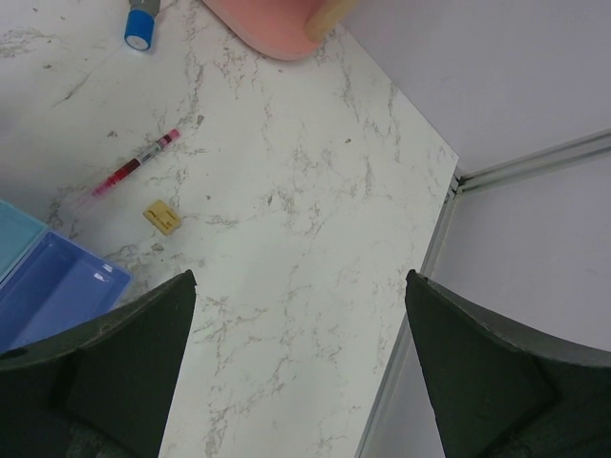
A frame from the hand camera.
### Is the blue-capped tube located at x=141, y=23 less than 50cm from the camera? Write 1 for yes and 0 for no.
1

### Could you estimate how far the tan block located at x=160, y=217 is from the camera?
38.9cm from the camera.

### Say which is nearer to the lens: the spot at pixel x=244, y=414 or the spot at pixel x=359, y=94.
Pretty sure it's the spot at pixel x=244, y=414.

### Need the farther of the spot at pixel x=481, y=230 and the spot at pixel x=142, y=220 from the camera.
The spot at pixel x=481, y=230.

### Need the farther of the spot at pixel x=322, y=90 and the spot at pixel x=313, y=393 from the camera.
The spot at pixel x=322, y=90 is deeper.

